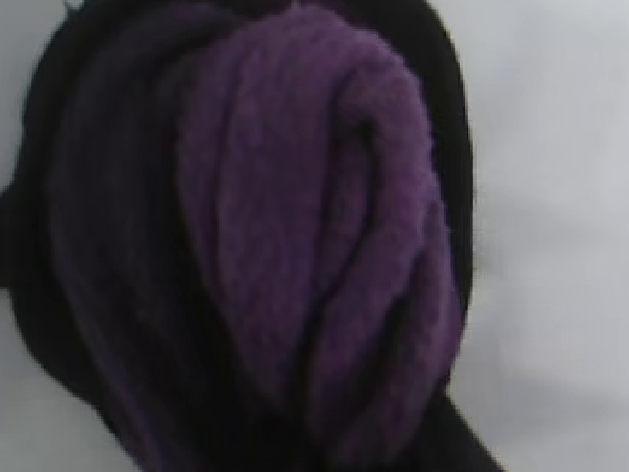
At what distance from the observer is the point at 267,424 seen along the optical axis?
0.348 ft

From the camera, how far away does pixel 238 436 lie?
0.120 metres

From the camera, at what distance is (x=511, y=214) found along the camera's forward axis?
0.480 ft

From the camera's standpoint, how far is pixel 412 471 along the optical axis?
9.6 cm

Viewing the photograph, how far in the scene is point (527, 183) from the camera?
0.479ft

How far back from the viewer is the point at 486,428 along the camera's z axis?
14.9 centimetres

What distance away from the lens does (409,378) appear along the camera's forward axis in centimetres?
10.2

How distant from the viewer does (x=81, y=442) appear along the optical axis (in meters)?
0.155

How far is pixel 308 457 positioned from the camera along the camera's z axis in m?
0.097
